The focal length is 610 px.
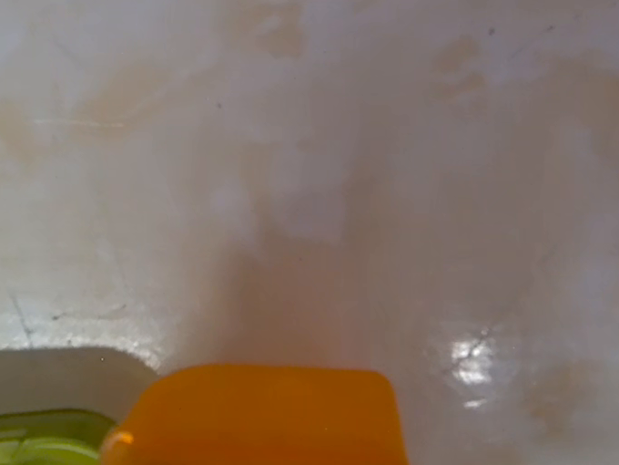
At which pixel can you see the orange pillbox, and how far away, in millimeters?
(261, 447), 80 millimeters

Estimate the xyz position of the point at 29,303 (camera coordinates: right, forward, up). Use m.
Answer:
(-0.052, 0.110, -0.012)

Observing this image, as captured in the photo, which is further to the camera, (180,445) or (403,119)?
(403,119)

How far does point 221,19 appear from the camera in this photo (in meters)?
0.099

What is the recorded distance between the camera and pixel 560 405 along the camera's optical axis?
0.383 ft

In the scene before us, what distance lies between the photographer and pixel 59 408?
115mm

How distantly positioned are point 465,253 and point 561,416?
3.5cm

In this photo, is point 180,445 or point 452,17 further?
point 452,17

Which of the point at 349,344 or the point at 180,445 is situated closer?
the point at 180,445

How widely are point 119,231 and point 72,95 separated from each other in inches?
0.91

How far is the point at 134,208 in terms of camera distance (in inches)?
4.17

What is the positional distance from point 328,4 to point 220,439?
0.211 feet

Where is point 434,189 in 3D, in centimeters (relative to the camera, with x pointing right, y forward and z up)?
(2.1, 10.7, 0.7)

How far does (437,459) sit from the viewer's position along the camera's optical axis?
0.119m

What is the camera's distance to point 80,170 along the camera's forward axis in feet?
0.341

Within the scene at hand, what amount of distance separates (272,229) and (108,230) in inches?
1.15

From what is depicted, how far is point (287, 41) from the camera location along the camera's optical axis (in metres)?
0.100

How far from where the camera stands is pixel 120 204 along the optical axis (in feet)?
0.347
